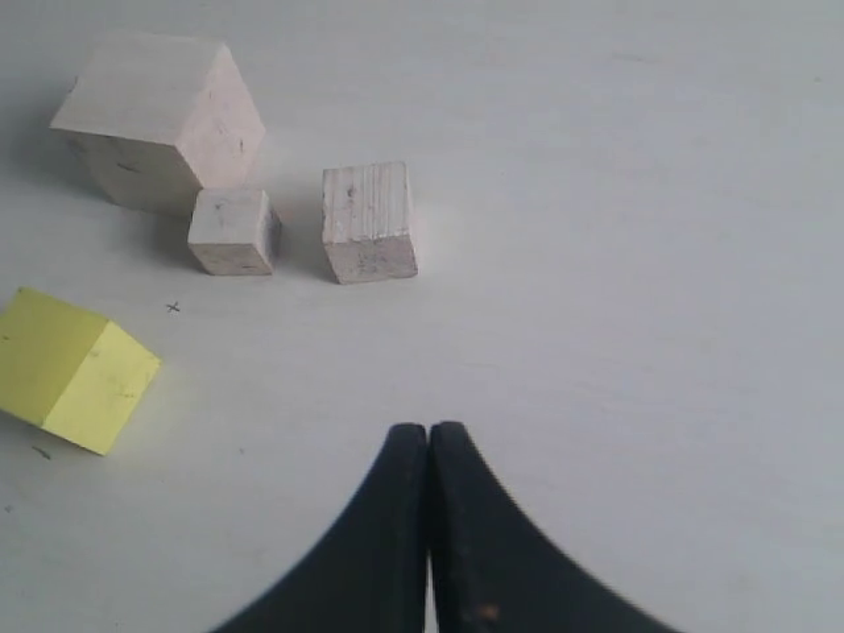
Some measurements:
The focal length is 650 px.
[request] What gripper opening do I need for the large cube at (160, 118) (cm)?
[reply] 11.3 centimeters.
